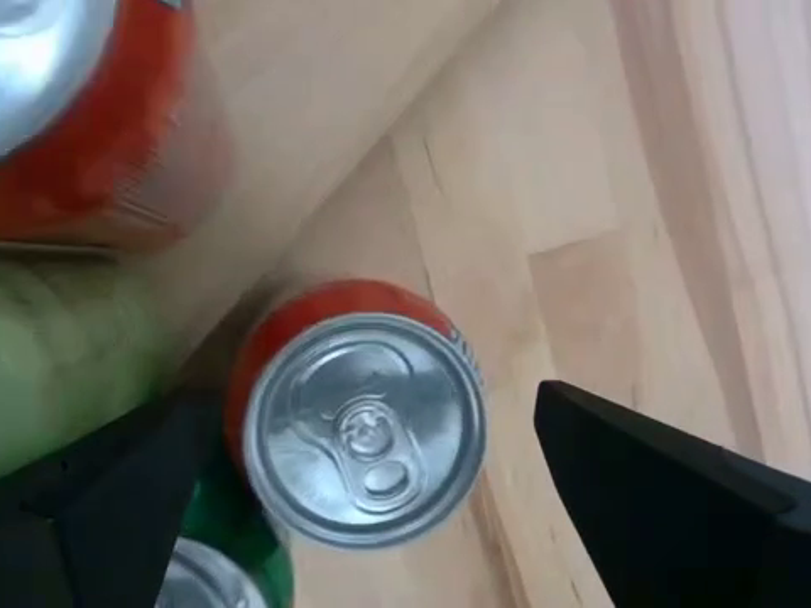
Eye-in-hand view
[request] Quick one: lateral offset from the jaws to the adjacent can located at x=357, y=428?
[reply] 0.4cm to the left
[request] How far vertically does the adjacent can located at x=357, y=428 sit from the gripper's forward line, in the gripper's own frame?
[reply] 0.9cm down
